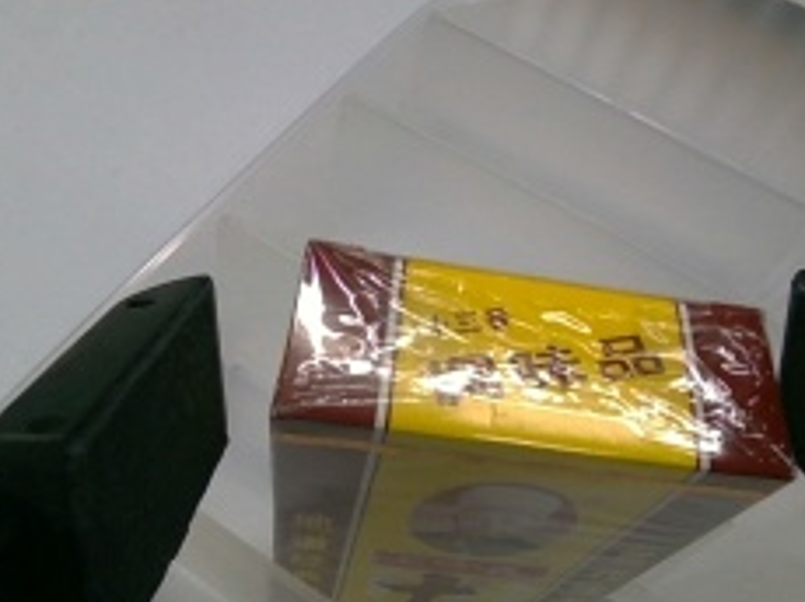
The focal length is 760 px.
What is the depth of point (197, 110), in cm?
27.2
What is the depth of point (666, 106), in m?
0.251
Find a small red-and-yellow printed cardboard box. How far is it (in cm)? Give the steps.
Position in the image: (526, 421)
Opposite edges: (274, 426), (751, 500)
Size in pixels = sqrt((751 - 274)^2 + (500 - 426)^2) = 483 px
Physical size ≈ 5.8 cm
Distance = focal length * physical size / size in pixels = 760 * 5.8 / 483 = 9.1 cm
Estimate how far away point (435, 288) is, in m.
0.092
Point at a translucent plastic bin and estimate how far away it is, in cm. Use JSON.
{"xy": [631, 124], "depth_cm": 22.0}
